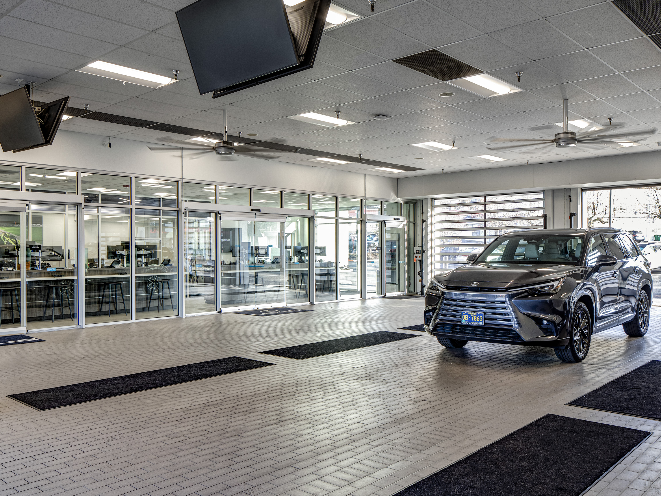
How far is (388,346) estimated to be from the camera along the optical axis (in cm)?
789

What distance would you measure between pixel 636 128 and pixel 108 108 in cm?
905

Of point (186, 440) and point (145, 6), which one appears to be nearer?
point (186, 440)

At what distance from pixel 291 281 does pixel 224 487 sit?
34.9 feet

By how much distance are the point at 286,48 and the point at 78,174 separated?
287 inches

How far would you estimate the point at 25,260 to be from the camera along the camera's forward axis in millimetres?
9361

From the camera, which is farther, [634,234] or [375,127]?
[634,234]

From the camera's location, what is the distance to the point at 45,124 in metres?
7.21

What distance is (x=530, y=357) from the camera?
23.2 ft

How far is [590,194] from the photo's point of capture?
14.3 metres

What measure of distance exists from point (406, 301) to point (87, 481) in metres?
12.0

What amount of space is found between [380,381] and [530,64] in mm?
4160

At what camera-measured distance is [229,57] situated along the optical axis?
4.28 meters

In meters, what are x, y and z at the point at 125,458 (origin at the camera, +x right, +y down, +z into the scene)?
(-1.35, 1.38, 3.61)

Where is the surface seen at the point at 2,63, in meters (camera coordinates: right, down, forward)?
(-3.82, -2.14, 6.35)

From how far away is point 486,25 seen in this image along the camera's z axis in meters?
5.52

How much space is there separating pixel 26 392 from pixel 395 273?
12.4 m

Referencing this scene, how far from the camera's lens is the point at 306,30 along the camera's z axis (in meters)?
3.87

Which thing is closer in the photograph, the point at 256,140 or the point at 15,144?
the point at 15,144

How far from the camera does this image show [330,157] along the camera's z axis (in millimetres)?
12728

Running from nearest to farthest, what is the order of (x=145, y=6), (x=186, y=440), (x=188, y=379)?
(x=186, y=440)
(x=145, y=6)
(x=188, y=379)

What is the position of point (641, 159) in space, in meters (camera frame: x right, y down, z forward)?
(6.94, -1.97, 12.44)

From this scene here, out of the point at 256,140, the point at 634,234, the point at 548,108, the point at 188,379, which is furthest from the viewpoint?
the point at 634,234
